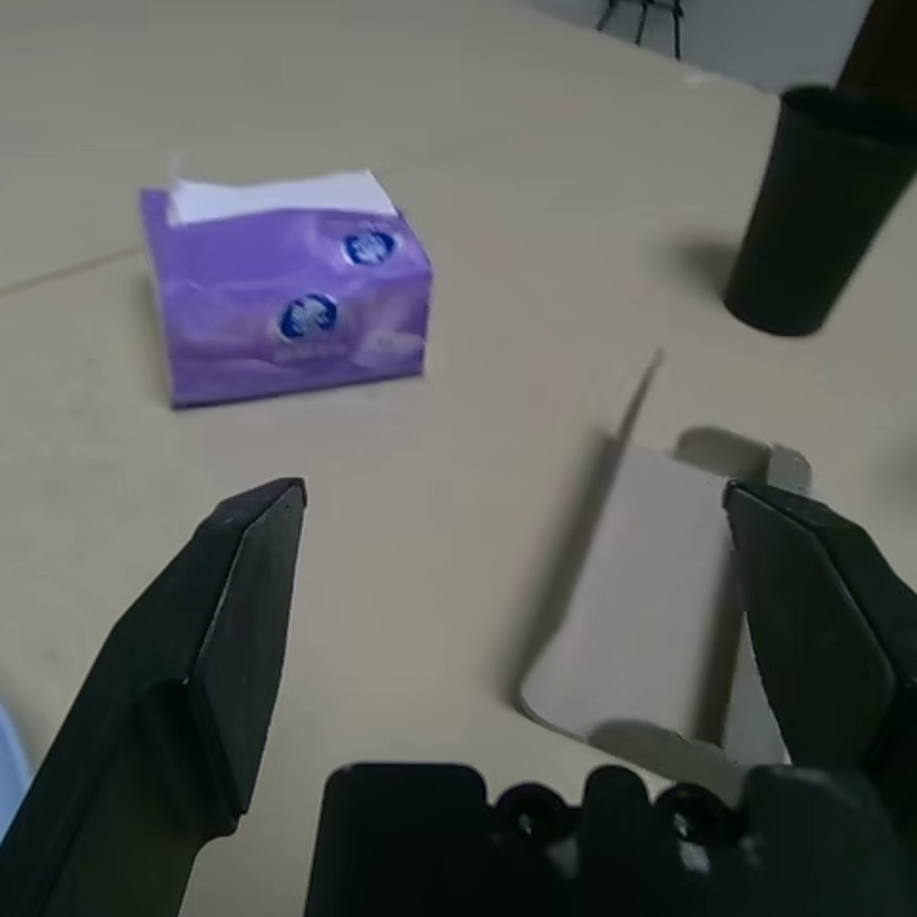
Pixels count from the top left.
The span of the purple tissue box from edge to edge is 8 cm.
The real-world length of the purple tissue box comes to approximately 11 cm.
